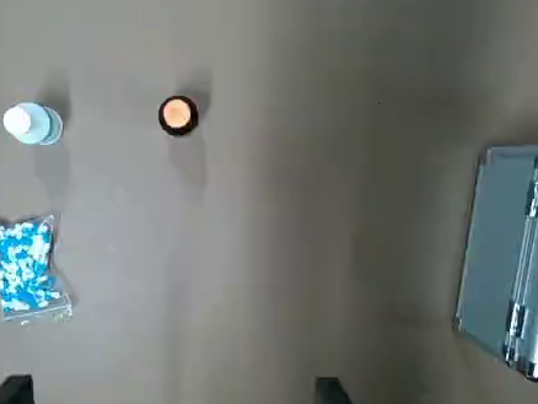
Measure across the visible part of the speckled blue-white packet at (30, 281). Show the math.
Actual size: about 12.9 cm
Edge pixels: (20, 221), (37, 315)
Size in pixels = sqrt((37 - 20)^2 + (315 - 221)^2) = 96 px
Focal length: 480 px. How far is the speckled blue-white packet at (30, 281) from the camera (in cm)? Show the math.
Depth = focal length * actual size / size in pixels = 480 * 12.9 / 96 = 64.5 cm
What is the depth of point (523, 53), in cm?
59.2
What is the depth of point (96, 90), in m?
0.597
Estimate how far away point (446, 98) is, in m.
0.601
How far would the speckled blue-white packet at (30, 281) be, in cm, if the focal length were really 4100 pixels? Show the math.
Depth = focal length * actual size / size in pixels = 4100 * 12.9 / 96 = 550.9 cm
